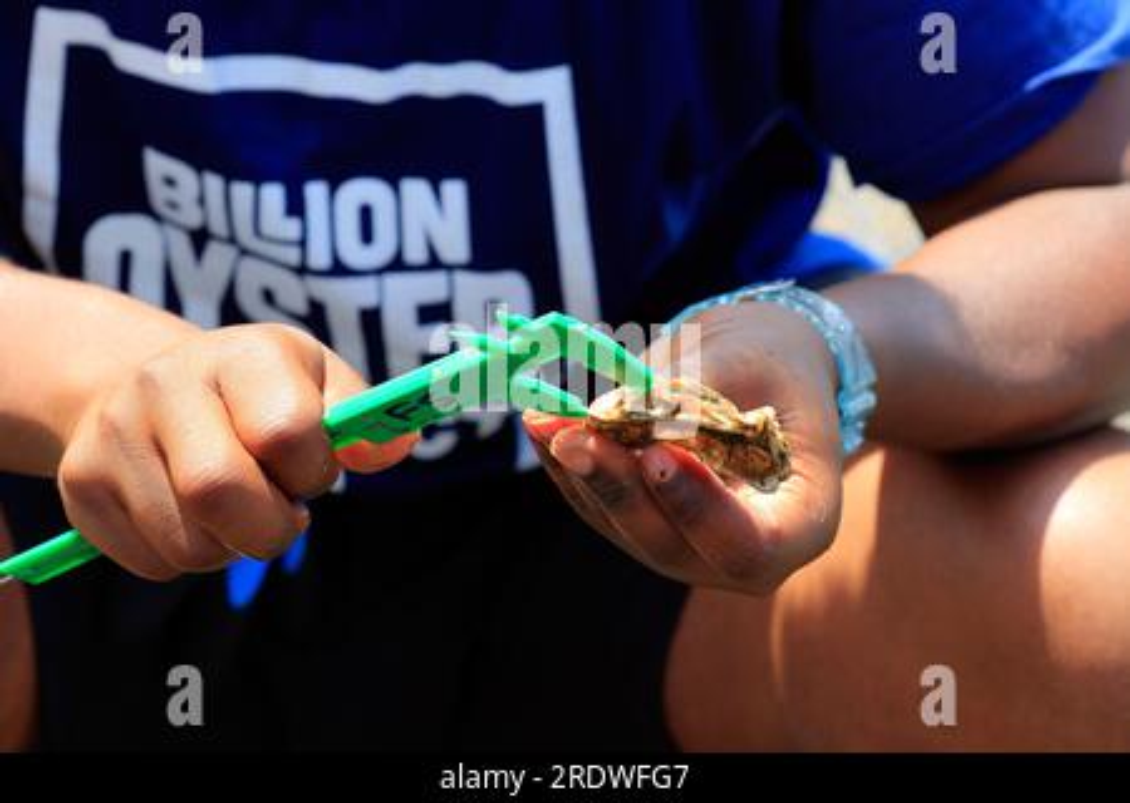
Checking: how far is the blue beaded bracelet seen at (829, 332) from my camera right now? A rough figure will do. About 0.71 m from the camera.
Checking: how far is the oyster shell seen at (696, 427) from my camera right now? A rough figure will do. About 0.61 m from the camera.
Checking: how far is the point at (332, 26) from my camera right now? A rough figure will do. About 0.77 m from the camera.
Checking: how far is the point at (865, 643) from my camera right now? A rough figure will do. About 0.77 m from the camera.
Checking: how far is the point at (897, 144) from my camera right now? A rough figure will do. About 0.79 m from the camera.
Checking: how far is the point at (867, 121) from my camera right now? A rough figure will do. About 0.80 m from the camera.
